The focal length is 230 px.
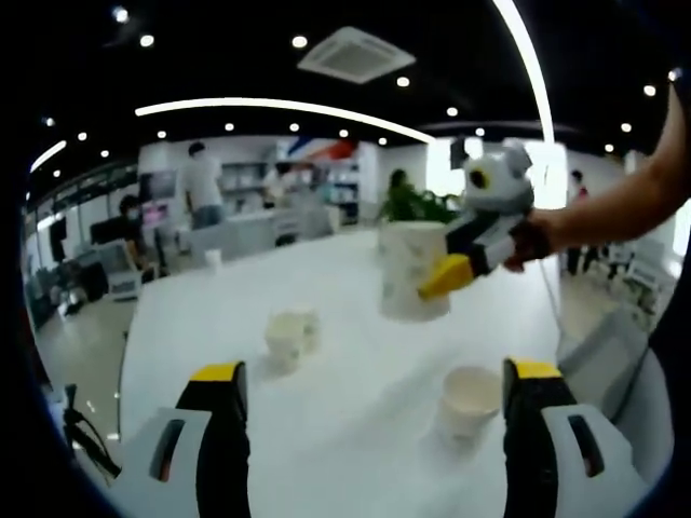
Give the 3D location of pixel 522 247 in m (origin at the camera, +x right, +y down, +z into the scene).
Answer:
(0.175, -0.020, 0.219)

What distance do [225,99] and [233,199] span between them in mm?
2285

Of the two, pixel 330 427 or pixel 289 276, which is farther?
pixel 289 276

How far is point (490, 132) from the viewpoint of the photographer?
4.163 meters

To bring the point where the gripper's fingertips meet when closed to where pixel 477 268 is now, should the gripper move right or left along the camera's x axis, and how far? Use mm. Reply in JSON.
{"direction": "right", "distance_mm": 100}

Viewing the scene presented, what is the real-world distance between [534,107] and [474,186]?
4556mm

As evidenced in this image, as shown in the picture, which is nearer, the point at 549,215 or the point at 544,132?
the point at 549,215

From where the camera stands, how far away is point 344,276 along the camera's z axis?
2.470 feet

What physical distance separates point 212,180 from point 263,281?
6.270 ft

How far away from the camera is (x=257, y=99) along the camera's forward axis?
8.070 feet

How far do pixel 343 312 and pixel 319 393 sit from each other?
249 mm

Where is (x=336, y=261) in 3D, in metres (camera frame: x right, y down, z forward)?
(-0.124, -0.013, 0.906)

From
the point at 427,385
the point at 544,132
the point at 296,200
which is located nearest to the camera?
the point at 427,385

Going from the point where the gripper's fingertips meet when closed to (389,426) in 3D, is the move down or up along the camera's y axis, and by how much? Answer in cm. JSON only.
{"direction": "down", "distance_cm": 16.5}

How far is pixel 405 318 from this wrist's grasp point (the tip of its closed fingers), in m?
0.088

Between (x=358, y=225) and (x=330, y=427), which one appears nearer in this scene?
(x=330, y=427)

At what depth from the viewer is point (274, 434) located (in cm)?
22.6

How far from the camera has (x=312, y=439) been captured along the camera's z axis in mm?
227

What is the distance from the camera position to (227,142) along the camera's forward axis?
147.03 inches

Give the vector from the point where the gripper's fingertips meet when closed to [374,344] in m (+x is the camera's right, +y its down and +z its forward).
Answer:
(0.015, 0.104, 0.303)

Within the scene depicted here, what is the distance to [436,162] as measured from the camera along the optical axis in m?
5.341

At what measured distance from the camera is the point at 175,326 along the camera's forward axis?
16.57 inches

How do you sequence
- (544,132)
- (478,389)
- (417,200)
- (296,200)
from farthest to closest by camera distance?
(544,132), (296,200), (417,200), (478,389)

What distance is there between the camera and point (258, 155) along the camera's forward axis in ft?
14.129

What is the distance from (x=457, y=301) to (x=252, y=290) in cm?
60.0

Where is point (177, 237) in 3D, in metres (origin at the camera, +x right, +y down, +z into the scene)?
(-2.226, -0.317, 1.997)

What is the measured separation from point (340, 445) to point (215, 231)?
3.403ft
